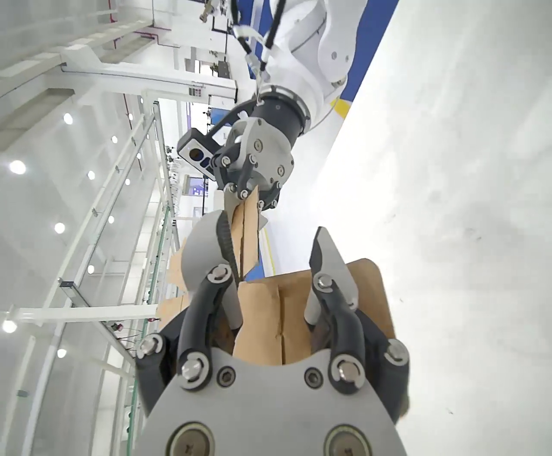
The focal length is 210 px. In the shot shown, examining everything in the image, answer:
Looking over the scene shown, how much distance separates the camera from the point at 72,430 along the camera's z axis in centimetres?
347.2

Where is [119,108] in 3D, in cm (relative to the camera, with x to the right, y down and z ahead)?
(-478.1, -399.5, 629.6)

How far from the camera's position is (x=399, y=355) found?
68 millimetres

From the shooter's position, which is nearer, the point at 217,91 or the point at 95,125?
the point at 95,125

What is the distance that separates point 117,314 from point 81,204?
3026 millimetres

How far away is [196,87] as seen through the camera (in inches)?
249.87

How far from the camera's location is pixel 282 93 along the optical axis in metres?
0.199

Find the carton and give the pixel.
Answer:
(263,310)

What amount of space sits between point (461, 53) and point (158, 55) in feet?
30.362

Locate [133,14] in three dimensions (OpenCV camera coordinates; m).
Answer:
(-4.478, -7.216, 6.087)

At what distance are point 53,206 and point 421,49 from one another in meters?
5.385

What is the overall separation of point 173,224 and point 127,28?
6.340 metres

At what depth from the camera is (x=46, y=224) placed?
3369 millimetres

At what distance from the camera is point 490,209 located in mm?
245

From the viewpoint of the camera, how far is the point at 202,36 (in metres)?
5.999

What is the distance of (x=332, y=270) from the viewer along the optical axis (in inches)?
3.72

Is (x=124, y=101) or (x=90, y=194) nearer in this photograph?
(x=90, y=194)

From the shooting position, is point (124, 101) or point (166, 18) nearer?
point (166, 18)
